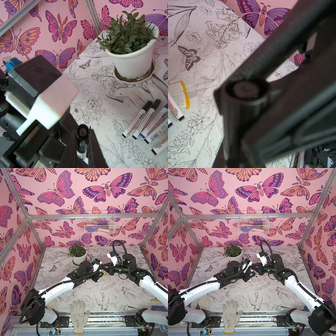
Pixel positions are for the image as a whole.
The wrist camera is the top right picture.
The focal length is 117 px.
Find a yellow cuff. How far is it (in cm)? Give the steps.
Pixel: (186, 95)
Endpoints: (182, 81), (188, 109)
Span in pixels = √((188 - 182)² + (109 - 81)²) = 29 px
Real span ≈ 7.1 cm
Distance = focal length · real span / span in pixels = 117 · 7.1 / 29 = 28.6 cm
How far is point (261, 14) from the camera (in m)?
0.581
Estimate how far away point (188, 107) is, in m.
0.285
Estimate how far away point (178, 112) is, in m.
0.260
